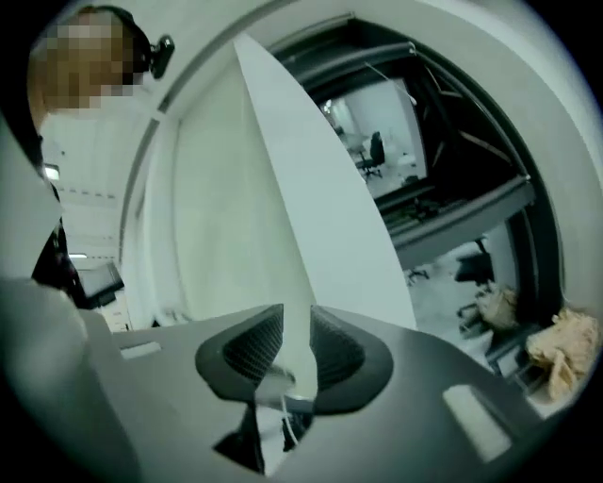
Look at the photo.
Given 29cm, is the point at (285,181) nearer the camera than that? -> yes
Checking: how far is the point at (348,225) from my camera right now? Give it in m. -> Around 0.128m.
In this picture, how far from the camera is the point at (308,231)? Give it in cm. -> Maybe 14.2cm.
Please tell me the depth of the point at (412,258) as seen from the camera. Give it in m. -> Roughly 0.333m.
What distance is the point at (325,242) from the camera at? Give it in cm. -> Roughly 13.5cm from the viewpoint.
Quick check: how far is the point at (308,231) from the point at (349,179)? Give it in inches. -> 2.6in
